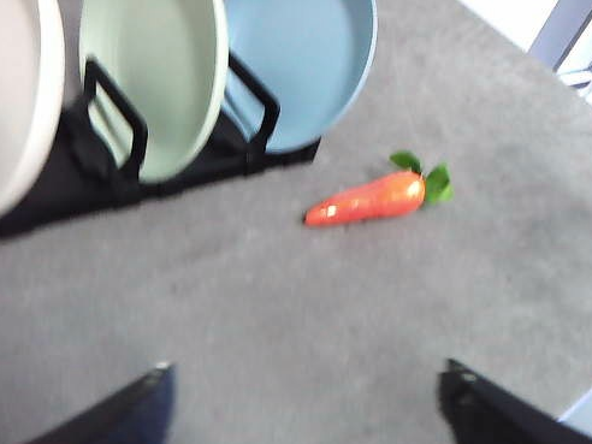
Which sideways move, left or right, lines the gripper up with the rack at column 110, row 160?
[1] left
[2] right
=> [1]
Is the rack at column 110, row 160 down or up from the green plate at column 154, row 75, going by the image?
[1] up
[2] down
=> [2]
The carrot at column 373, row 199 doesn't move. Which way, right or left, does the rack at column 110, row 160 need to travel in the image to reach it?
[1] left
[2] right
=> [2]
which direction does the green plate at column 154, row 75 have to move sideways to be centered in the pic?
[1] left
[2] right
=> [2]
